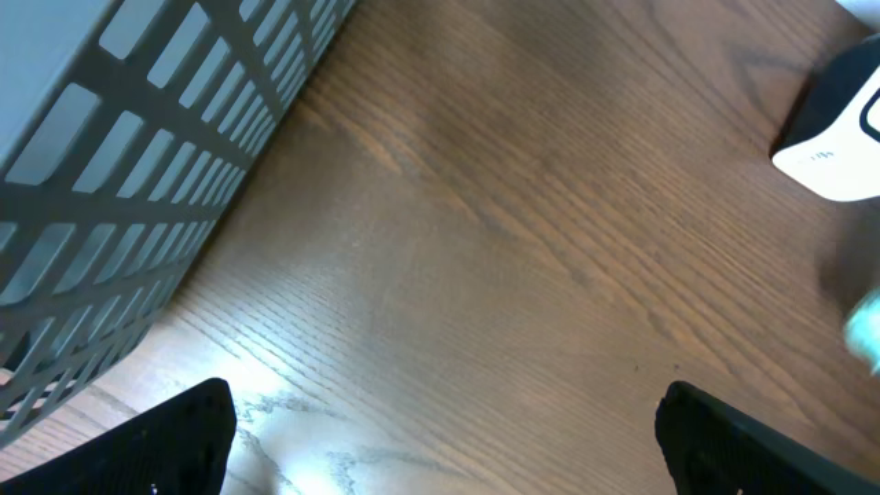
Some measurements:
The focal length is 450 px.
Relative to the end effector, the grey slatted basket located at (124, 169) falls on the left.
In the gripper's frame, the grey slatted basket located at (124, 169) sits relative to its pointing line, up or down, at 3.2 cm up.
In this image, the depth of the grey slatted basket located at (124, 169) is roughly 14.3 cm.
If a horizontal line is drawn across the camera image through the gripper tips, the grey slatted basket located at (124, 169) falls above it.
